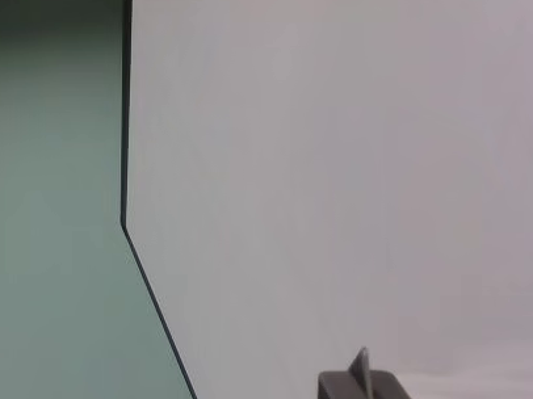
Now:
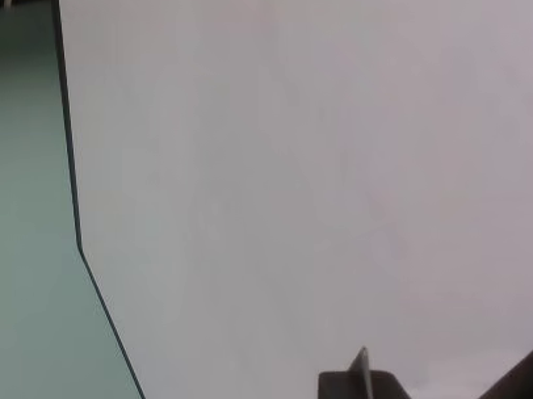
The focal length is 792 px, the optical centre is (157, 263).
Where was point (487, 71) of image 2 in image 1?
out of view
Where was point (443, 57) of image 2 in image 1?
out of view
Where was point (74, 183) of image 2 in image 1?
[124, 159]
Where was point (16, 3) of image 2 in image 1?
out of view
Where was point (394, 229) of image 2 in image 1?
out of view
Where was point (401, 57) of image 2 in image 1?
out of view
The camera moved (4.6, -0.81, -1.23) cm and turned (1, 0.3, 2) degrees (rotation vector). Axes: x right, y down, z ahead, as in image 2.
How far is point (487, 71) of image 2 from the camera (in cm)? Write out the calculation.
Same point in image 1: out of view, so can't triangulate
Estimated depth ~ 19.4 cm
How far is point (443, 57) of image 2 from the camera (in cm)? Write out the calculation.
Same point in image 1: out of view, so can't triangulate
Estimated depth ~ 20.7 cm
